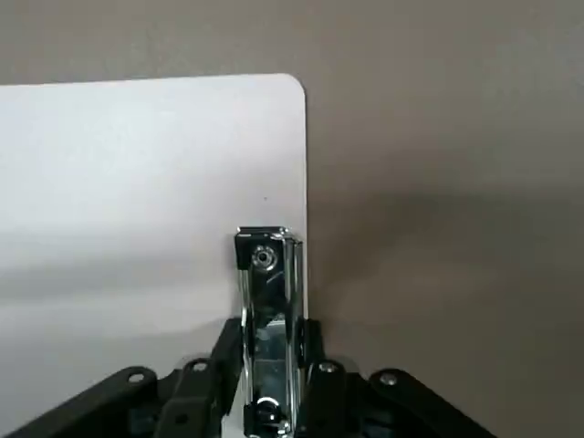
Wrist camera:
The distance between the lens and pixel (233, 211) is 15.0 centimeters.
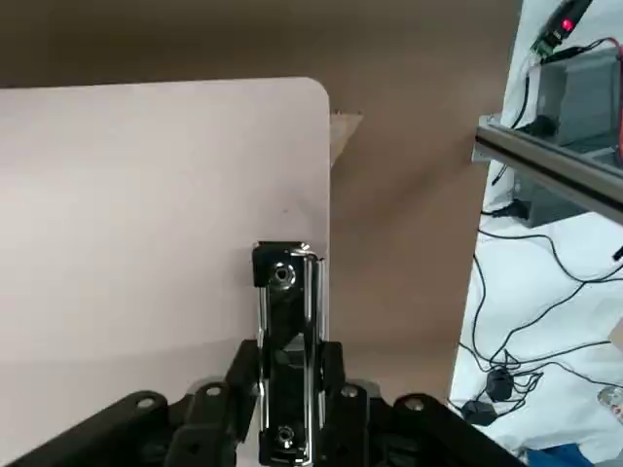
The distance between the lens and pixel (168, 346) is 16.3 centimeters.
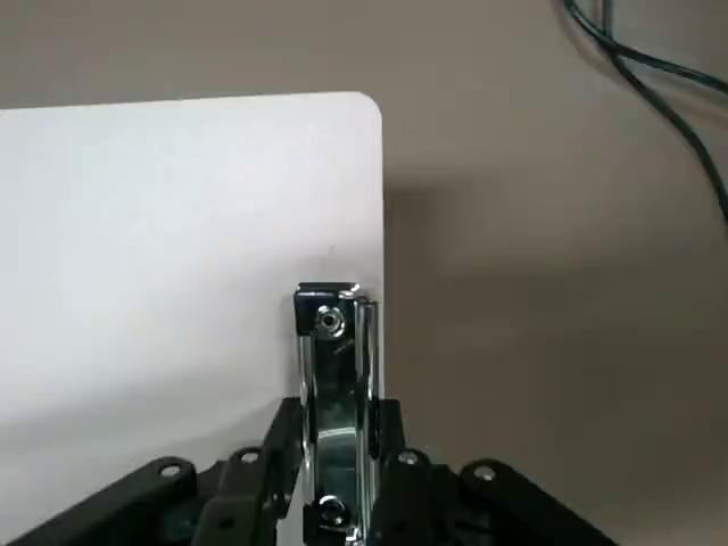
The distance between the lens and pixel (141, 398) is 16.2 centimeters.
